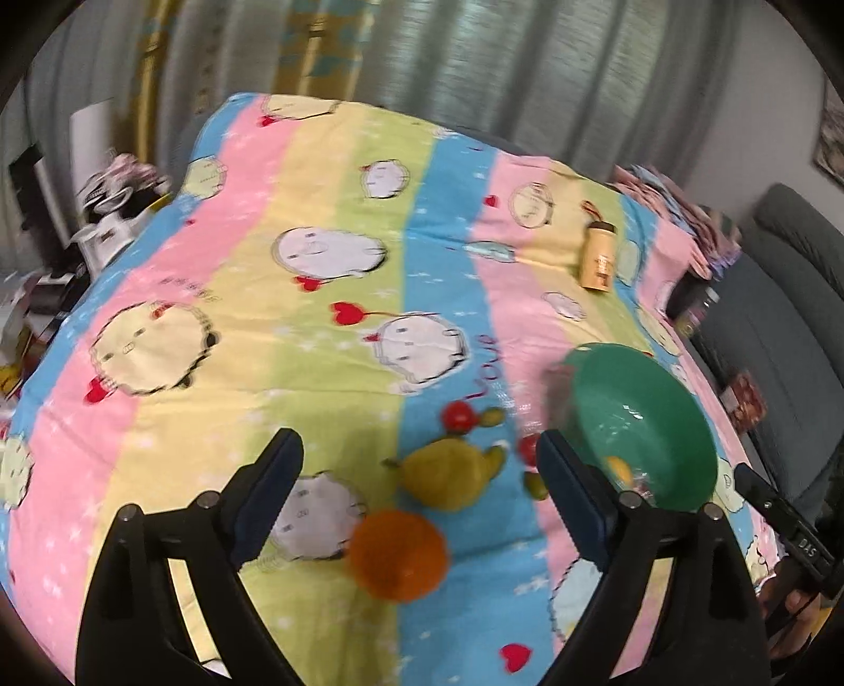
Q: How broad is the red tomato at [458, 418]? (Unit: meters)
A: 0.029 meters
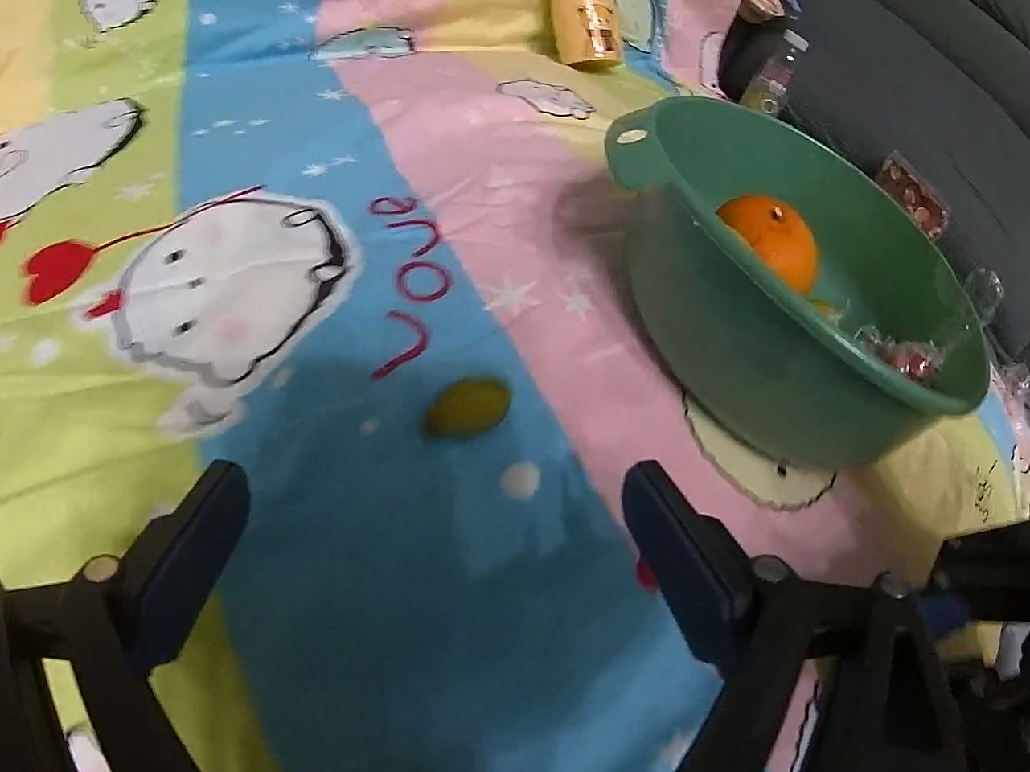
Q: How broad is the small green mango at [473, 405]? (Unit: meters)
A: 0.026 meters
